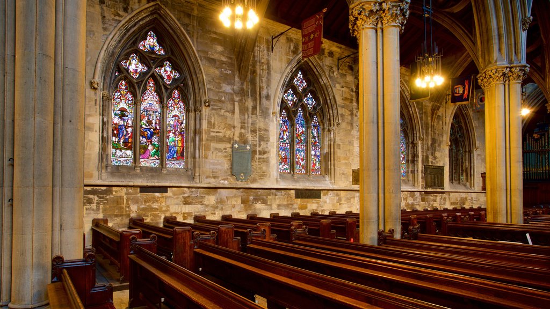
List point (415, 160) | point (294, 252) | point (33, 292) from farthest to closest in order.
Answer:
1. point (415, 160)
2. point (294, 252)
3. point (33, 292)

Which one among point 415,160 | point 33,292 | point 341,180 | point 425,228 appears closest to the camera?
point 33,292

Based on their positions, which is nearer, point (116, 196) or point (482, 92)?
point (116, 196)

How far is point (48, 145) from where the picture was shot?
11.9ft

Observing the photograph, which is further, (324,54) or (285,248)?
(324,54)

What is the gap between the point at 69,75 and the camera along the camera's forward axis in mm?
3807

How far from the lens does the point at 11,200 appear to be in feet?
11.5

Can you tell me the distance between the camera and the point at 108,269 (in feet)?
25.8

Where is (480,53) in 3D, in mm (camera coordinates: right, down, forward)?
(7392, -3643, 13562)

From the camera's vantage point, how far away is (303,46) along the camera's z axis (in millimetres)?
12992

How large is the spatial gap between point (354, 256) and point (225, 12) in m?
7.11

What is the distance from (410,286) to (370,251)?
83.7 inches

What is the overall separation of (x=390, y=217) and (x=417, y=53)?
11822 millimetres

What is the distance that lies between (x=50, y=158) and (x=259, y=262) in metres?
2.38

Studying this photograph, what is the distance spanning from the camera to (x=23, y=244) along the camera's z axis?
11.3 feet

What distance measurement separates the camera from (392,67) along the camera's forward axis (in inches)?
341

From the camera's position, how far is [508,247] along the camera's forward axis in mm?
6250

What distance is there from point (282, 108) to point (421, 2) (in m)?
7.16

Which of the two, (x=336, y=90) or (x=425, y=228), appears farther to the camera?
(x=336, y=90)

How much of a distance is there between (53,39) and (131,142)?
345 inches

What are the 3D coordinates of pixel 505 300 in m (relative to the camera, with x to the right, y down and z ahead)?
(1.80, 1.14, 2.96)

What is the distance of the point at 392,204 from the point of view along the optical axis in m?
8.32

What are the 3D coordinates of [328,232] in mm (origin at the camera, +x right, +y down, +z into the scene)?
(1291, 1876, 9109)
